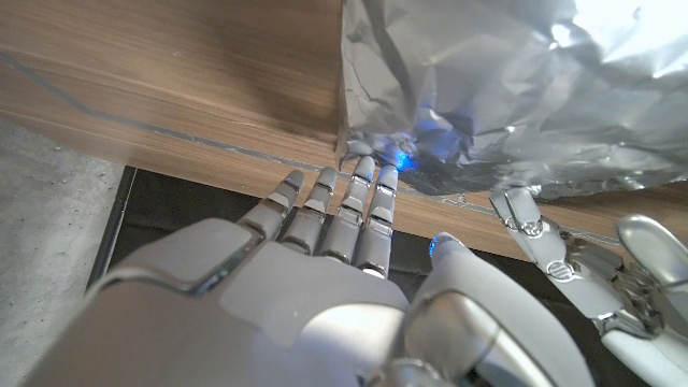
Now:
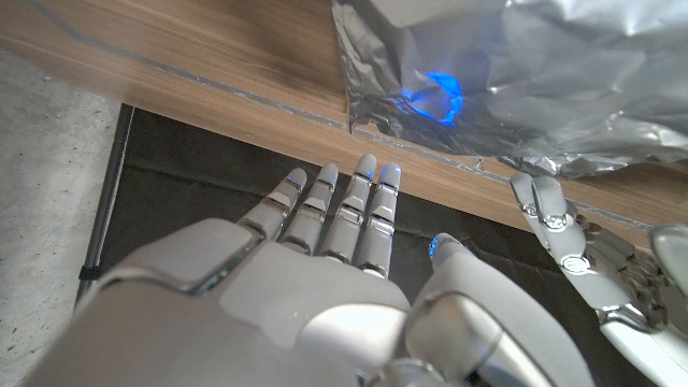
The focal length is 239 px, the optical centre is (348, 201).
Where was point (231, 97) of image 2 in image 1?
[224, 152]
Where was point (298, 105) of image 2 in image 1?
[285, 155]
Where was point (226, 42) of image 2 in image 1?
[215, 106]
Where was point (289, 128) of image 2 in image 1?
[280, 176]
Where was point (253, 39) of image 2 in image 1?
[238, 102]
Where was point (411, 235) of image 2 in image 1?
[410, 275]
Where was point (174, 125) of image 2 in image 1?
[174, 182]
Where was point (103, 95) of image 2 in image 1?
[109, 159]
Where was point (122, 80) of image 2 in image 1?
[125, 144]
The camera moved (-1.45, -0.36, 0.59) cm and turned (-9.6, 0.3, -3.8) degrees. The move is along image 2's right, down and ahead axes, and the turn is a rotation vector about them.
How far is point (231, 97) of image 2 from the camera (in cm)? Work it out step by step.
Match in image 1: (224, 152)
Lens distortion: small, but non-square pixels can throw off triangulation
Estimated depth: about 27.5 cm
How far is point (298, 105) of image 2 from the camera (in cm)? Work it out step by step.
Match in image 1: (285, 155)
Lens distortion: small, but non-square pixels can throw off triangulation
Estimated depth: about 24.7 cm
